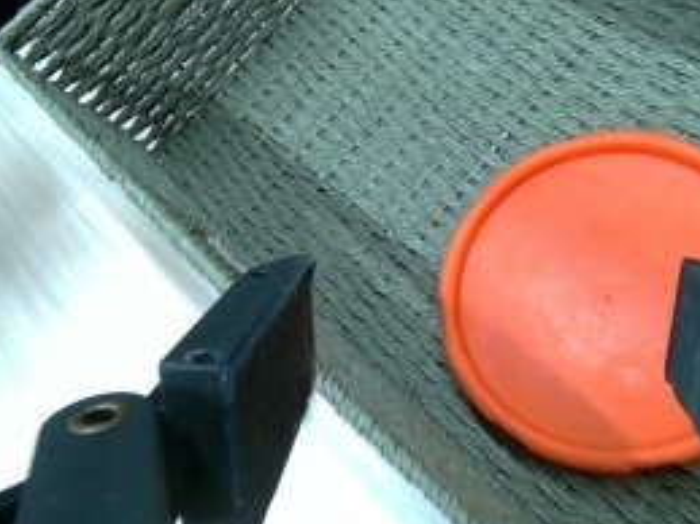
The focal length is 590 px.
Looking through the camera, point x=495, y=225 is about 0.272 m away.
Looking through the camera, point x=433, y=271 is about 0.296 m away.
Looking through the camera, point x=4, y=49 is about 0.311 m away.
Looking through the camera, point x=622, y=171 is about 0.252 m away.
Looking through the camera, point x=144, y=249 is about 0.393 m away.
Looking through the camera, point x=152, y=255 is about 0.388 m away.
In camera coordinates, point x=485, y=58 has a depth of 0.329 m.
